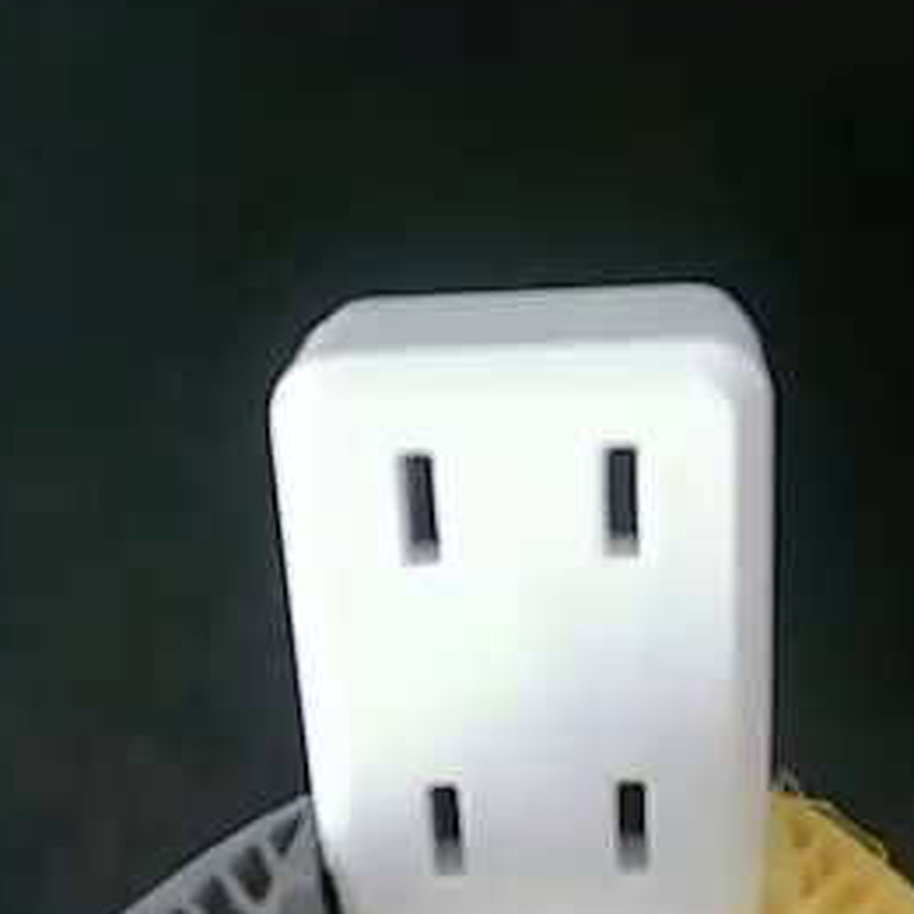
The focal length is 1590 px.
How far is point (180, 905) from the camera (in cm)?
11.3
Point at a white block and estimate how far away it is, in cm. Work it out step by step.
Position in the image: (523, 481)
Opposite edges: (302, 695), (767, 678)
Apparent size = sqrt((767 - 302)^2 + (695 - 678)^2) = 465 px
True size ≈ 3.3 cm
Depth = focal length * true size / apparent size = 1590 * 3.3 / 465 = 11.3 cm
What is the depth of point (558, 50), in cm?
15.2
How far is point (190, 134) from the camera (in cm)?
16.1
